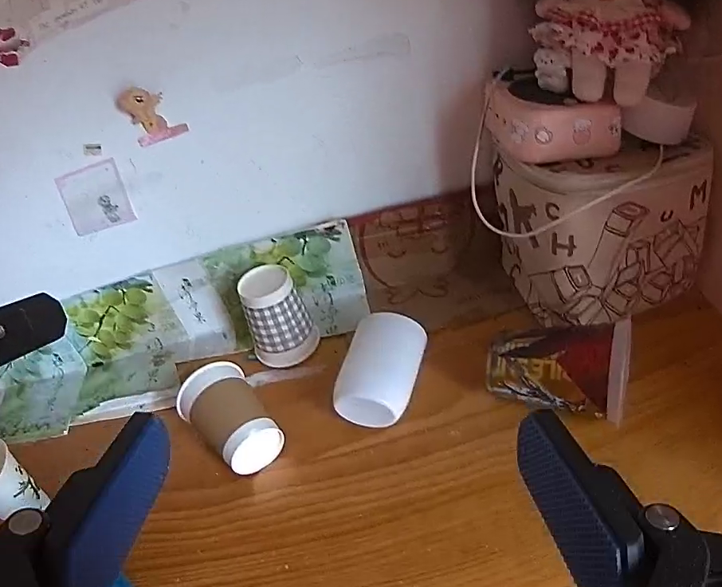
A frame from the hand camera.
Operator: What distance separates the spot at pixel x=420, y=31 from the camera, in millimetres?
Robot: 390 millimetres
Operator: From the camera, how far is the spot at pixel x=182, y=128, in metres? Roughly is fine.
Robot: 0.41 metres
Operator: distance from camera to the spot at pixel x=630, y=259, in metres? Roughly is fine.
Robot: 0.40 metres
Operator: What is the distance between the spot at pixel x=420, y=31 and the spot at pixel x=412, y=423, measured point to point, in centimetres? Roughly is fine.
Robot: 34 centimetres
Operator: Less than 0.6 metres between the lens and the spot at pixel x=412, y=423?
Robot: Yes
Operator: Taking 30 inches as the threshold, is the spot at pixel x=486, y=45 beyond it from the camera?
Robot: No
